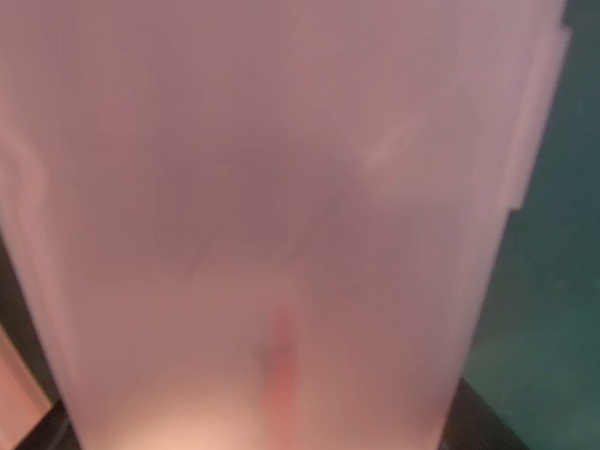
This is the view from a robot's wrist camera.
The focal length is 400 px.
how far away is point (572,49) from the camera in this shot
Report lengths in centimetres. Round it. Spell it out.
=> Eight centimetres
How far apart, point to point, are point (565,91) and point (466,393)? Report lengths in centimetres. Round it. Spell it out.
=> Six centimetres
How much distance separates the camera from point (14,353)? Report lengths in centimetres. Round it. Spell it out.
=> Eight centimetres
